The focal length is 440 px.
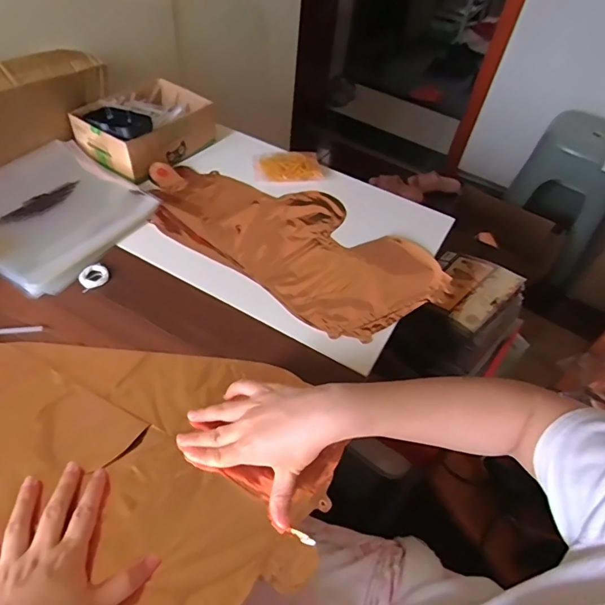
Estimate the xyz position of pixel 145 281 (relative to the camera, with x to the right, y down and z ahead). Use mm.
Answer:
(-196, -27, 555)

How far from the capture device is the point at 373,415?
381mm

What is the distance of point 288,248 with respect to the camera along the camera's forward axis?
60.3 cm

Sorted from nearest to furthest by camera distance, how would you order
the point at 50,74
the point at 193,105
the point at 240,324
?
1. the point at 240,324
2. the point at 50,74
3. the point at 193,105

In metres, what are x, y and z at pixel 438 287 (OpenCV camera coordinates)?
(0.183, -0.020, 0.597)

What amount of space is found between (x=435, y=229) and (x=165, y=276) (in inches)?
15.97

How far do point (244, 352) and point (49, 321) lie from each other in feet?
0.728

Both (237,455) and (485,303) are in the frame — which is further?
(485,303)

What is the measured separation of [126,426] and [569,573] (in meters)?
0.378

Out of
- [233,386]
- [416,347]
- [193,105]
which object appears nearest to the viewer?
[233,386]

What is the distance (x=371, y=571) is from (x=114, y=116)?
2.331ft

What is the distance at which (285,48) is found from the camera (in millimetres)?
1219

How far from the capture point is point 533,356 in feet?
4.755

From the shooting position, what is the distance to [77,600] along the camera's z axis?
1.030 ft

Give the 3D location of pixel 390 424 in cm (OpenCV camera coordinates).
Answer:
(7.7, 10.6, 38.5)

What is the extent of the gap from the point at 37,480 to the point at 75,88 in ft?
1.761

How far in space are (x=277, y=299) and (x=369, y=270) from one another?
0.141m

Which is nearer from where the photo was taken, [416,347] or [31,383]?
[31,383]

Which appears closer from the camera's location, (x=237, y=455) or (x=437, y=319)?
(x=237, y=455)

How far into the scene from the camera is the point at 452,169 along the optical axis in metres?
2.183

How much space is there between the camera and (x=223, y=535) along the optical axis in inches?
14.93

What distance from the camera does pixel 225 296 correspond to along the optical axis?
549 millimetres

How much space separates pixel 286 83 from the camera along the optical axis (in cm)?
129.4
